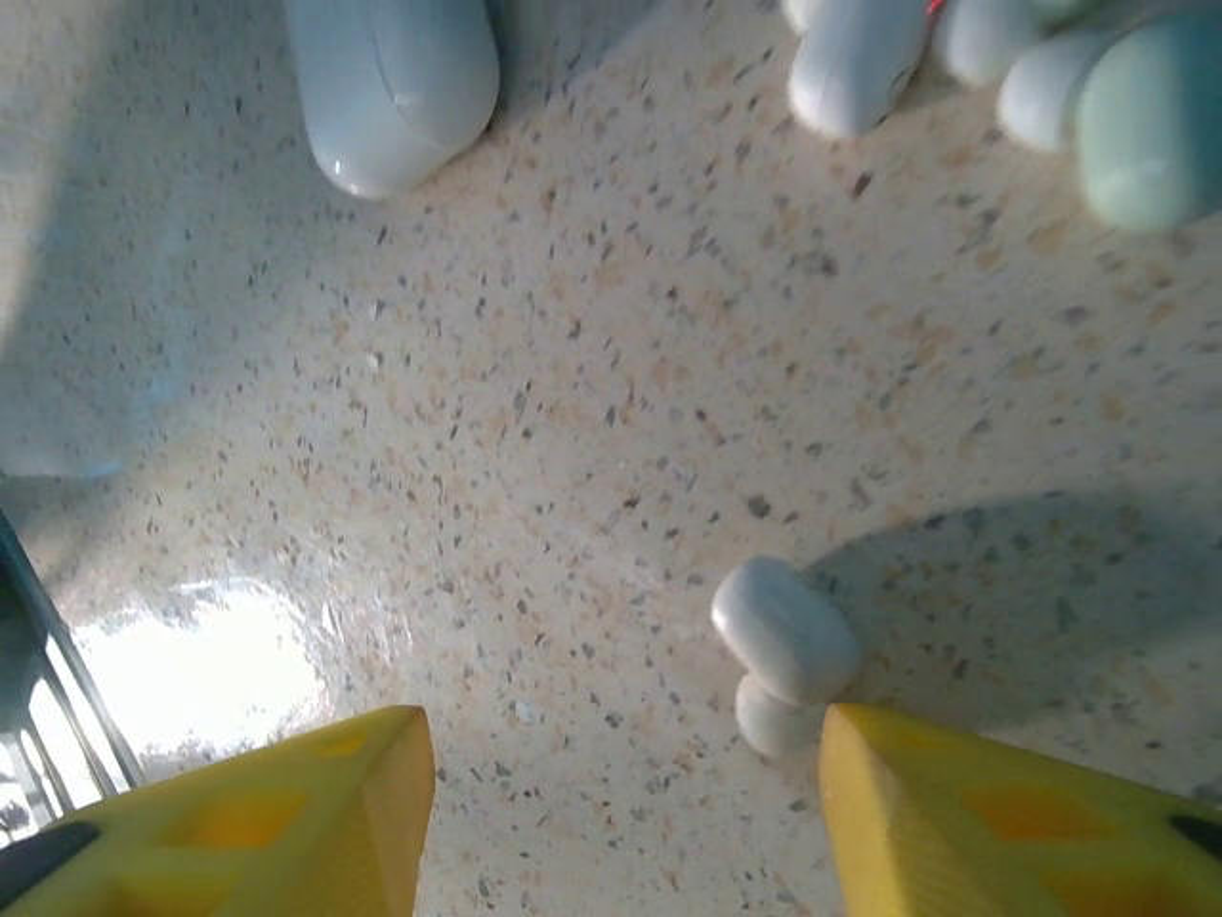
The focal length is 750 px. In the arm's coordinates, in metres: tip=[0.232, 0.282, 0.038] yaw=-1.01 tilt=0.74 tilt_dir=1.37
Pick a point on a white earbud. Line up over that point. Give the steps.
White earbud: at (785, 650)
Where the gripper would land: (727, 690)
Offset right in the picture: about 0.014 m
Offset up in the picture: about 0.010 m
Picture right, in the arm's axes = (cos(yaw), sin(yaw)) = (cos(-1.01), sin(-1.01)) = (0.532, -0.847)
Picture up, in the arm's axes = (-sin(yaw), cos(yaw)) = (0.847, 0.532)
Move = offset right * picture right + offset up * picture up = 0.014 * (0.532, -0.847) + 0.010 * (0.847, 0.532) = (0.016, -0.007) m
New position = tip + move = (0.232, 0.282) + (0.016, -0.007) = (0.248, 0.275) m
Length of the move = sqrt(0.016^2 + (-0.007)^2) = 0.017 m
Lined up before the move (within 0.02 m)? 0.017 < 0.02, so yes
